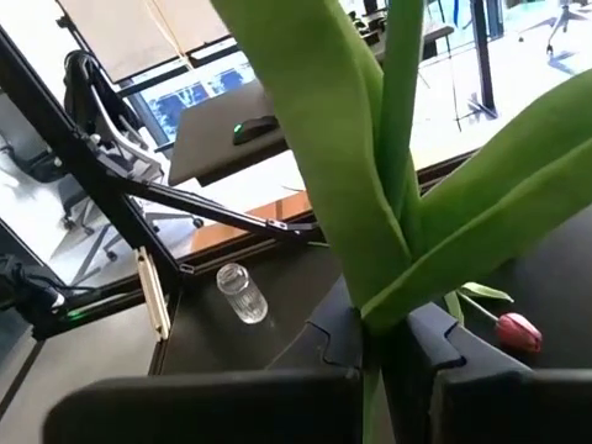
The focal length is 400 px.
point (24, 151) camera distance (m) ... 3.1
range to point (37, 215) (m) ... 3.2
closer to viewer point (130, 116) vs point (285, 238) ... point (285, 238)
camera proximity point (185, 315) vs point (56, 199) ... point (185, 315)
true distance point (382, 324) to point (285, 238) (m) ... 0.6
